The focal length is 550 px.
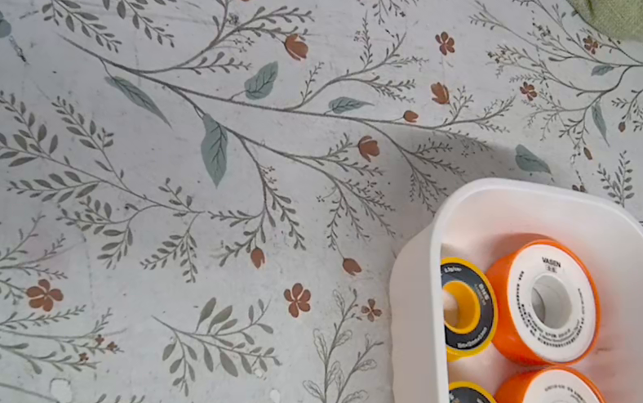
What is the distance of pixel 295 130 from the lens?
326mm

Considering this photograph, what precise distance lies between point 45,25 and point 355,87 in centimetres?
17.5

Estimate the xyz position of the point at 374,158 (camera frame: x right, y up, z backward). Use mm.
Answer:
(32, 23, -342)

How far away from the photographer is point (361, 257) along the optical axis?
0.32m

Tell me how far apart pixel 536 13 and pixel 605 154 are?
4.46 inches

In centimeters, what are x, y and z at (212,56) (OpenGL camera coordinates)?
(-6.3, 7.6, -32.1)

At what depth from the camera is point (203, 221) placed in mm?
289

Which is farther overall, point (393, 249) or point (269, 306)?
point (393, 249)

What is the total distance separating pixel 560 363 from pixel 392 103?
180 millimetres

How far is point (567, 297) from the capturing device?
32.6 cm

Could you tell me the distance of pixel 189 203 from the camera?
0.950ft

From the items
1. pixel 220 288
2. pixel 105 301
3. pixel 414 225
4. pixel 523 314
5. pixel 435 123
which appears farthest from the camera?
pixel 435 123

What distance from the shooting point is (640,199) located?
0.42 metres

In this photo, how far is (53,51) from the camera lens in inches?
11.35

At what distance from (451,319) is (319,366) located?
8.5 cm

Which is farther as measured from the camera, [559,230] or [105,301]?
[559,230]

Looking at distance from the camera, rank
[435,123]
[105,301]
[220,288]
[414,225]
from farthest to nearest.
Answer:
1. [435,123]
2. [414,225]
3. [220,288]
4. [105,301]

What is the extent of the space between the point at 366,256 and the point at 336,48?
0.13 metres

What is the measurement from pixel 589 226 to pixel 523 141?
0.274ft

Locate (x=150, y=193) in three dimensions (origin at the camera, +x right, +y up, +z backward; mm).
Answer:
(-89, 3, -283)

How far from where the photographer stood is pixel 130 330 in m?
0.26

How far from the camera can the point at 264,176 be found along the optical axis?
310mm

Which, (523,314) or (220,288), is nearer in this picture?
(220,288)
